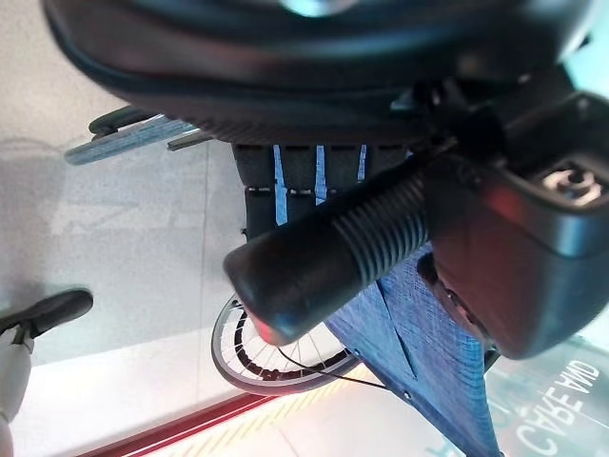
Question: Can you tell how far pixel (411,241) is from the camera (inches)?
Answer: roughly 3.4 in

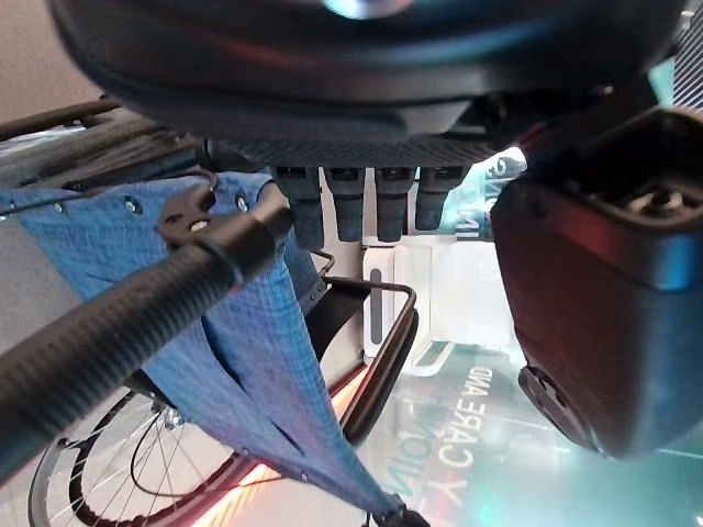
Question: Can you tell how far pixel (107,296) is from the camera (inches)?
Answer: roughly 4.3 in

